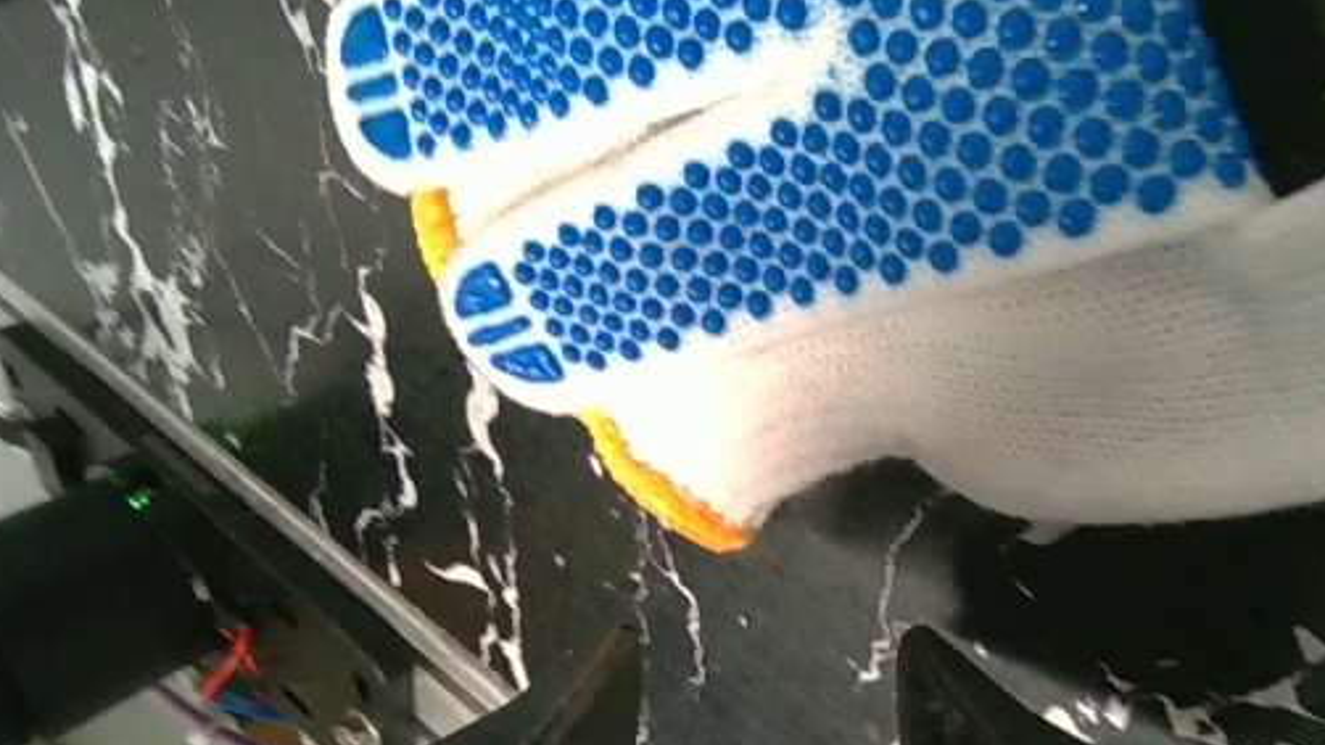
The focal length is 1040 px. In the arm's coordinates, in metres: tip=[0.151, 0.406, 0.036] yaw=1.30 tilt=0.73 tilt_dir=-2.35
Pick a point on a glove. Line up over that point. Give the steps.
Glove: pixel (811, 173)
Going straight down, the gripper lands at: (853, 583)
Gap right in the picture: about 0.007 m (as if seen from straight overhead; perspective puts the point's pixel left of the landing spot)
Gap up in the picture: about 0.067 m
Picture right, in the arm's axes = (cos(yaw), sin(yaw)) = (cos(1.30), sin(1.30)) = (0.267, 0.964)
Picture up, in the arm's axes = (-sin(yaw), cos(yaw)) = (-0.964, 0.267)
Move = gap right * picture right + gap up * picture up = 0.007 * (0.267, 0.964) + 0.067 * (-0.964, 0.267) = (-0.063, 0.025) m
Target = tip + move = (0.151, 0.406) + (-0.063, 0.025) = (0.088, 0.431) m
Length of the move = sqrt((-0.063)^2 + 0.025^2) = 0.068 m
Lined up before moving (within 0.02 m)? 0.068 >= 0.02, so no
